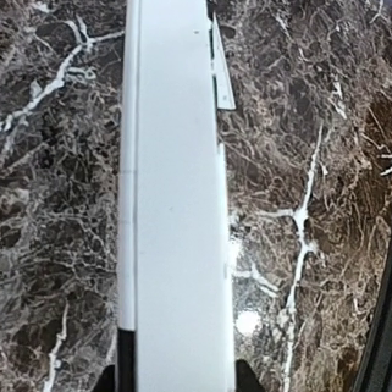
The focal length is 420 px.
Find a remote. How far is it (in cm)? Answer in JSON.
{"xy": [172, 193], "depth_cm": 8.7}
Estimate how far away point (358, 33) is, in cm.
47.2
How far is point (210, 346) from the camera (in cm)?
7.5
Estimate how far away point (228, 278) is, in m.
0.08
